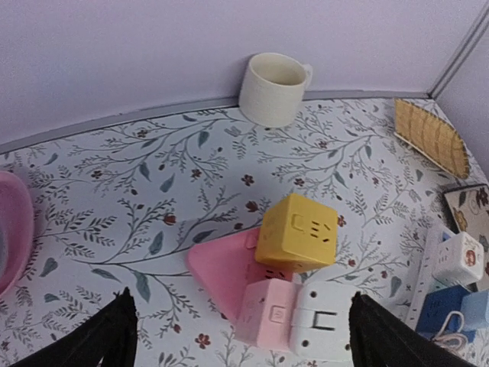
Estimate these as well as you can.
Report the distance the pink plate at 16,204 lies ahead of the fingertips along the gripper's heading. 16 centimetres
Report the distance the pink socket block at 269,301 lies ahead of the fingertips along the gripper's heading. 7 centimetres
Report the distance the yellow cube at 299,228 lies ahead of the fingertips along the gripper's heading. 12 centimetres
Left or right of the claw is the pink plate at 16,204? left
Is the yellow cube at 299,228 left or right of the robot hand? right
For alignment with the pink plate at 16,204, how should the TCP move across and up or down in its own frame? left: 32 centimetres, down: 6 centimetres
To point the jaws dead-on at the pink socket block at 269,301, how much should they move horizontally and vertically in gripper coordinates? right: 2 centimetres, down: 8 centimetres
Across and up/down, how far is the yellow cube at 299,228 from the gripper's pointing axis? right: 5 centimetres, down: 5 centimetres
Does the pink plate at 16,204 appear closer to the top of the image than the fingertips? yes
